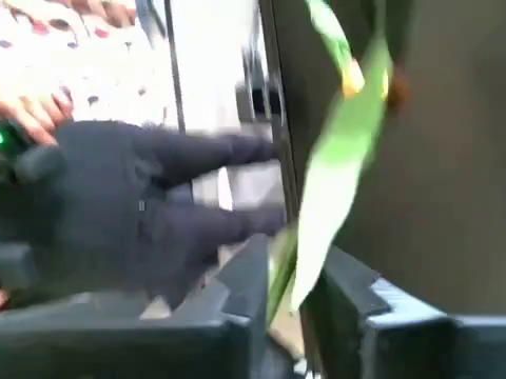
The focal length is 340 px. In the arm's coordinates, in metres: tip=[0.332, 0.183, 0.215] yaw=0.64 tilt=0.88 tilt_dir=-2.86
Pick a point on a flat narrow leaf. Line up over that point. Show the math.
Flat narrow leaf: pixel (332, 190)
Where the gripper would land: (492, 199)
Offset right in the picture ≈ 0.016 m (as if seen from straight overhead; perspective puts the point's pixel left of the landing spot)
Offset up in the picture ≈ 0.019 m
Picture right, in the arm's axes = (cos(yaw), sin(yaw)) = (cos(0.64), sin(0.64)) = (0.802, 0.597)
Picture up, in the arm's axes = (-sin(yaw), cos(yaw)) = (-0.597, 0.802)
Move = offset right * picture right + offset up * picture up = 0.016 * (0.802, 0.597) + 0.019 * (-0.597, 0.802) = (0.001, 0.025) m
New position = tip + move = (0.332, 0.183) + (0.001, 0.025) = (0.333, 0.208) m
Length of the move = sqrt(0.001^2 + 0.025^2) = 0.025 m
Lined up before the move (within 0.02 m)? 0.025 >= 0.02, so no
